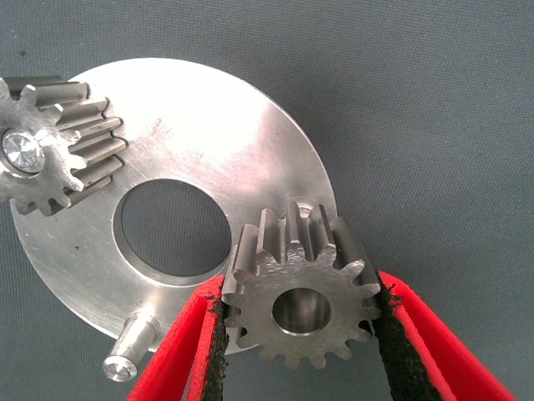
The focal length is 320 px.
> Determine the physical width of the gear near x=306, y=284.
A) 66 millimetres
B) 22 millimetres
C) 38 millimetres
C
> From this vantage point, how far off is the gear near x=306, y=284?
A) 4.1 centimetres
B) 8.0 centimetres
B
